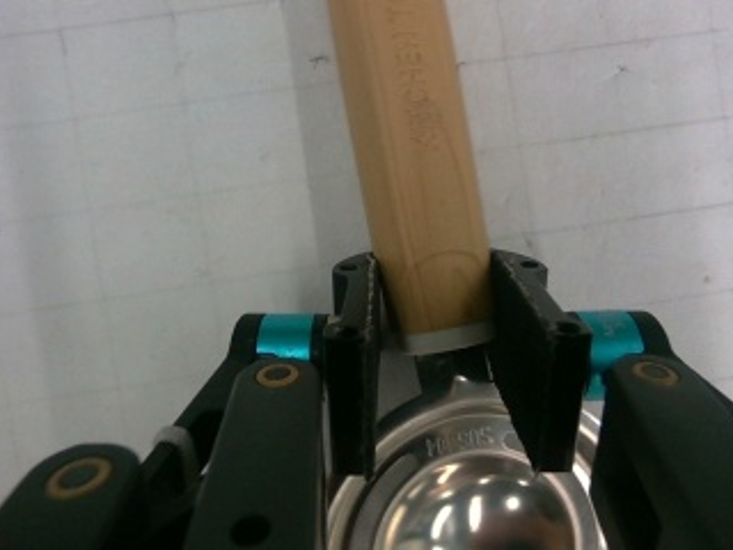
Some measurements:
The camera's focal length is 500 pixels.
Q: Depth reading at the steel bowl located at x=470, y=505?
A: 8.5 cm
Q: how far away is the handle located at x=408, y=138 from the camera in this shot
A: 8.2 cm
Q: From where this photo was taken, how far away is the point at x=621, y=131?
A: 10.9 cm
